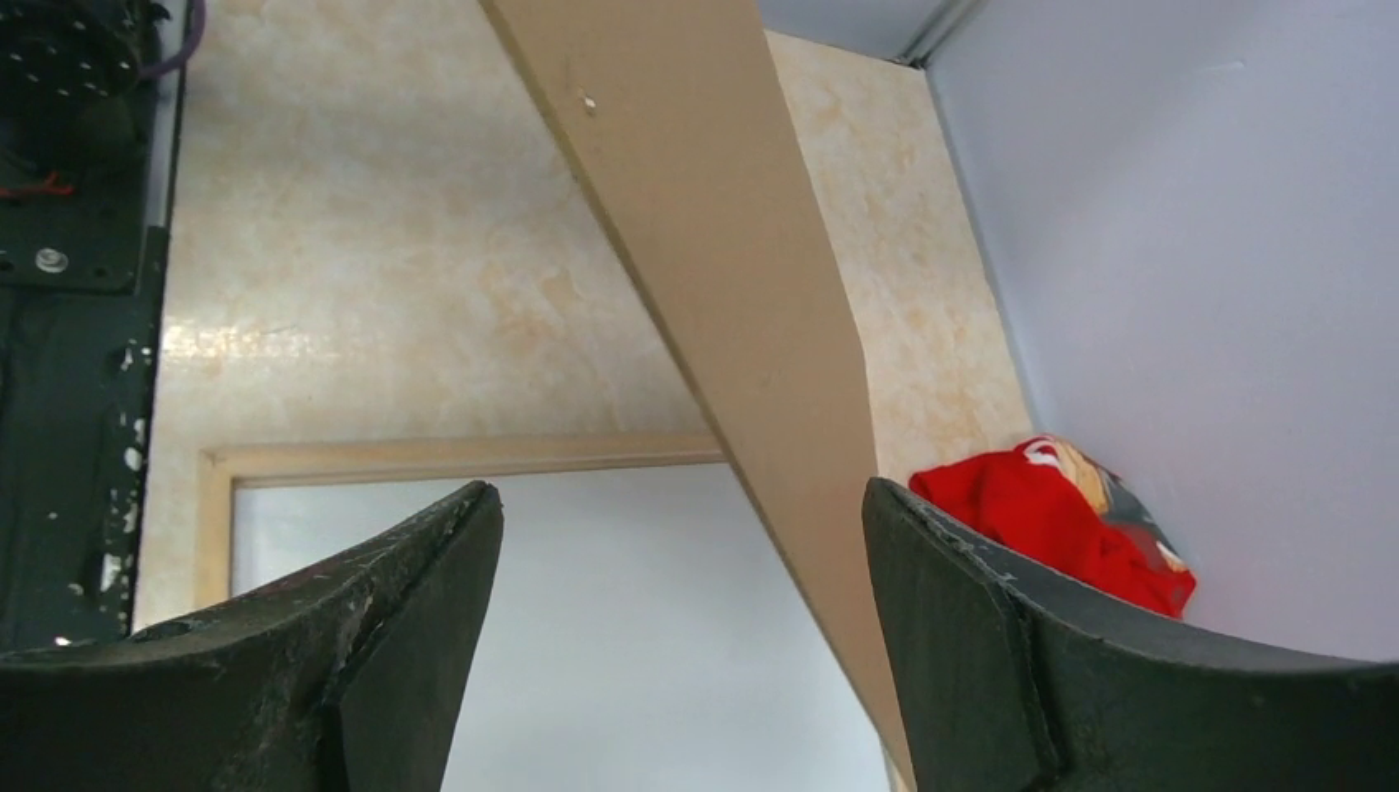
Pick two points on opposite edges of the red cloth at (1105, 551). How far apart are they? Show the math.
Real size: about 21.1 cm
Edges: (957, 463), (1185, 599)
Size in the image = sqrt((1185 - 957)^2 + (599 - 463)^2) = 265 px
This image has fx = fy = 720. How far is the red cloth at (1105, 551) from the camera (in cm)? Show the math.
Depth = focal length * real size / size in the image = 720 * 21.1 / 265 = 57.3 cm
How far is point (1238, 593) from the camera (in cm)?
56.9
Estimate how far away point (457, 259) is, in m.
0.51
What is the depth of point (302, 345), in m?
0.44
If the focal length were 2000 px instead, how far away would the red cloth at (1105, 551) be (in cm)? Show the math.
Depth = focal length * real size / size in the image = 2000 * 21.1 / 265 = 159.2 cm
